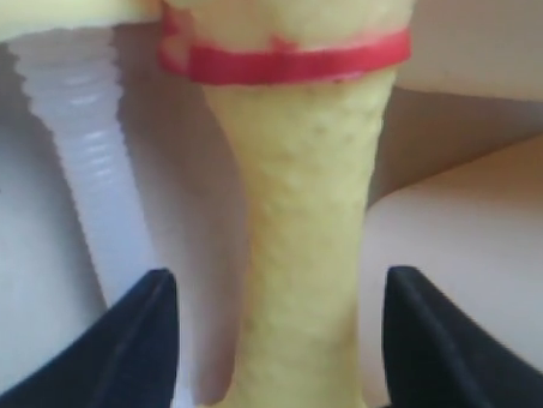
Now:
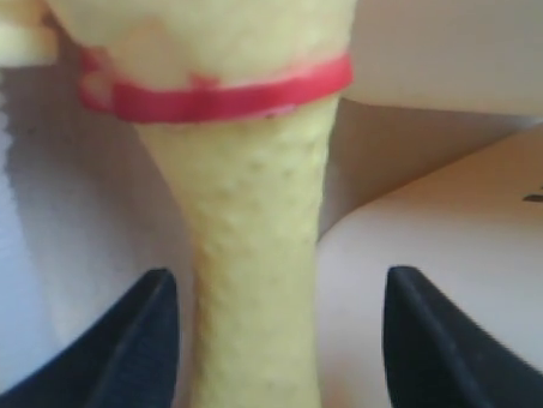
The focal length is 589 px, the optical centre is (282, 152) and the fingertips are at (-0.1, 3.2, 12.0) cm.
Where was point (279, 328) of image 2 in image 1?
[328, 287]
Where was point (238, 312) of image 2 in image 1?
[291, 270]
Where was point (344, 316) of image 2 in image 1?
[378, 288]
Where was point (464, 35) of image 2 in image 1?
[515, 23]
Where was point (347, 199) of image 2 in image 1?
[386, 182]
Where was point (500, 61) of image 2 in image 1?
out of view
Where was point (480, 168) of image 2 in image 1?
[516, 160]
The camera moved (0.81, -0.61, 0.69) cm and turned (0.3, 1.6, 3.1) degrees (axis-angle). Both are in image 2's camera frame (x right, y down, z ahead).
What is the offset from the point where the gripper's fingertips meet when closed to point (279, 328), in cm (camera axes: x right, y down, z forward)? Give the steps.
Match in image 1: (328, 287)
Lens distortion: small
With the camera's turn undone = (328, 287) rotated by (-0.3, -1.6, -3.1) degrees = (319, 288)
Shift in x = 319 − 279 = 40 px
Pixels from centre = 319 − 282 = 37 px
Depth = (focal length × move right − pixels from centre × move ahead) ÷ shift = (589 × 0.81 − 37 × 0.69) ÷ 40 = (477.09 − 25.53) ÷ 40 = 451.56 ÷ 40 = 11.3 cm
Right of the camera = (x − centre x) × depth ÷ focal length = (279 − 282) × 11.3 ÷ 589 = -0.1 cm
Down from the camera = (y − centre y) × depth ÷ focal length = (328 − 152) × 11.3 ÷ 589 = 3.4 cm
From the fingertips = (right, down, depth) − fingertips = (-0.1, 3.4, 11.3) − (-0.1, 3.2, 12.0) = (0.0, 0.2, -0.7) cm
Is that point where the fingertips would close? yes
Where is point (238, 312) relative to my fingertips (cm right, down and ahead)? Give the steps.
Match in image 1: (291, 270)
Lens distortion: small
With the camera's turn undone = (291, 270) rotated by (-0.3, -1.6, -3.1) degrees = (281, 273)
Shift in x = 281 − 238 = 43 px
Pixels from centre = 281 − 282 = -1 px
Depth = (focal length × move right − pixels from centre × move ahead) ÷ shift = (589 × 0.81 − (-1) × 0.69) ÷ 43 = (477.09 − (-0.69)) ÷ 43 = 477.78 ÷ 43 = 11.1 cm
Right of the camera = (x − centre x) × depth ÷ focal length = (238 − 282) × 11.1 ÷ 589 = -0.8 cm
Down from the camera = (y − centre y) × depth ÷ focal length = (312 − 152) × 11.1 ÷ 589 = 3.0 cm
From the fingertips = (right, down, depth) − fingertips = (-0.8, 3.0, 11.1) − (-0.1, 3.2, 12.0) = (-0.7, -0.2, -0.9) cm
Is that point where the fingertips would close? yes
